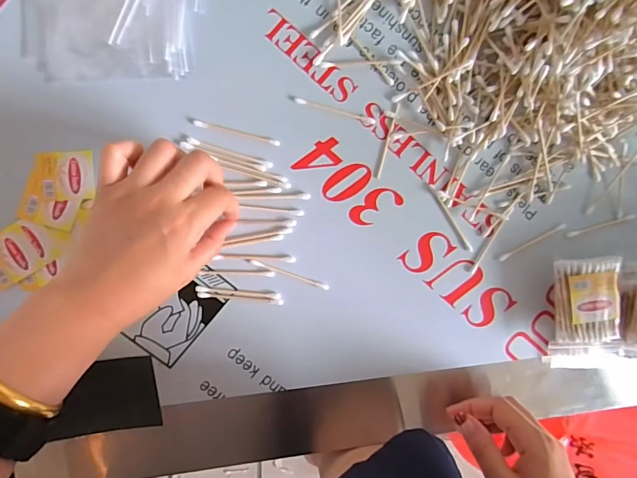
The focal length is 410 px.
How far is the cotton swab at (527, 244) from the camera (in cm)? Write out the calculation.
Opposite edges: (498, 260), (565, 224)
Actual size ~ 7.1 cm
Size in the image = sqrt((565 - 498)**2 + (260 - 224)**2) = 76 px
Distance = focal length * actual size / size in the image = 410 * 7.1 / 76 = 38.3 cm
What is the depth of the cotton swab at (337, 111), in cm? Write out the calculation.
Opposite edges: (289, 99), (375, 123)
Actual size ~ 7.8 cm
Size in the image = sqrt((375 - 289)**2 + (123 - 99)**2) = 89 px
Distance = focal length * actual size / size in the image = 410 * 7.8 / 89 = 35.9 cm
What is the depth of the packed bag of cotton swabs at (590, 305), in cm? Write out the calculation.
Opposite edges: (590, 258), (590, 368)
Actual size ~ 10.2 cm
Size in the image = 368 - 258 = 110 px
Distance = focal length * actual size / size in the image = 410 * 10.2 / 110 = 38.0 cm
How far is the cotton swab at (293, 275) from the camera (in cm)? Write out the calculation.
Opposite edges: (249, 260), (329, 288)
Actual size ~ 7.3 cm
Size in the image = sqrt((329 - 249)**2 + (288 - 260)**2) = 85 px
Distance = focal length * actual size / size in the image = 410 * 7.3 / 85 = 35.2 cm
